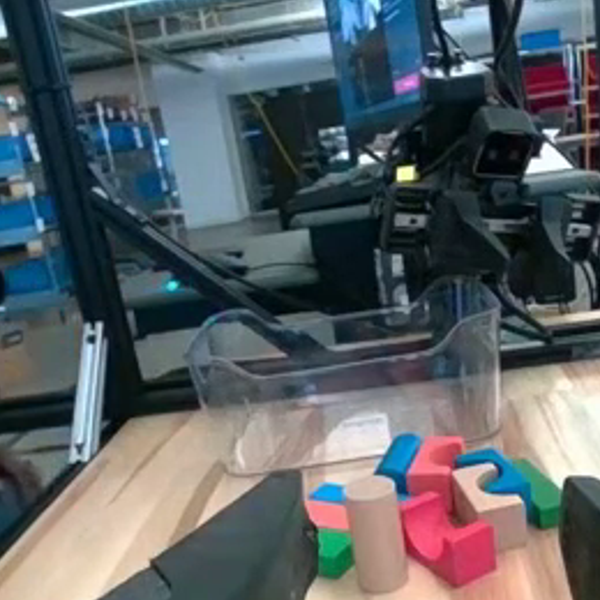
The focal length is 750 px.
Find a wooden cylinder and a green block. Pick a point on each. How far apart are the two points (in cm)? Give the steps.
Wooden cylinder: at (372, 508), depth ≈ 40.9 cm
Green block: at (543, 508), depth ≈ 45.3 cm
Difference in the image plane ≈ 10.4 cm
Depth difference = 45.3 - 40.9 = 4.4 cm
Total distance = sqrt(difference in the image plane^2 + depth difference^2) = sqrt(10.4^2 + 4.4^2) = 11.3 cm
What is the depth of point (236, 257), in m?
1.150
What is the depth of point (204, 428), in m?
0.681
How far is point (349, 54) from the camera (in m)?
1.076
